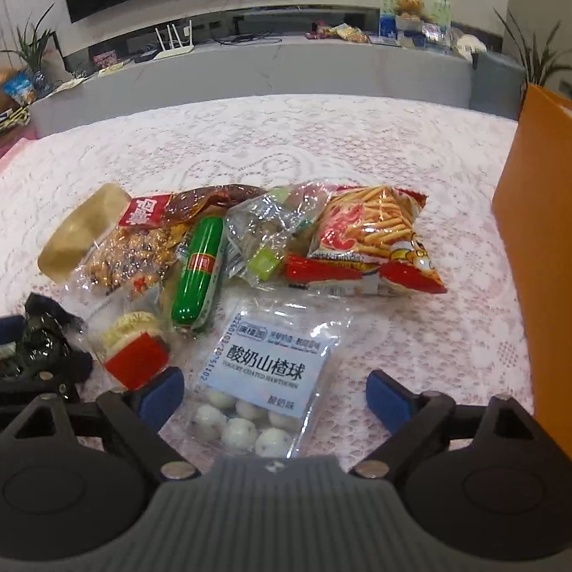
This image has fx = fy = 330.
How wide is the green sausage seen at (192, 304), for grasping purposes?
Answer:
My estimate is 2.0 cm.
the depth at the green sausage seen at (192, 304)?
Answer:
The depth is 16.7 cm.
